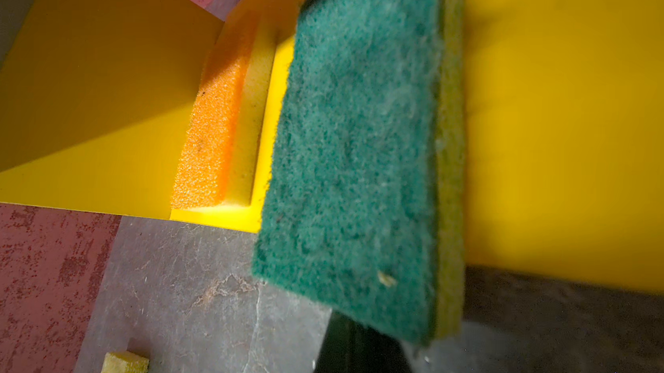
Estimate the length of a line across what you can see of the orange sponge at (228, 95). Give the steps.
Actual size ≈ 11.5 cm
Edge pixels: (209, 207), (241, 19)
Size in the image = √((241 − 209)² + (207 − 19)²) = 191 px
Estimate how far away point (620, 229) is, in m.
0.052
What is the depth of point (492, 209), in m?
0.067
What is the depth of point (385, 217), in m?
0.067
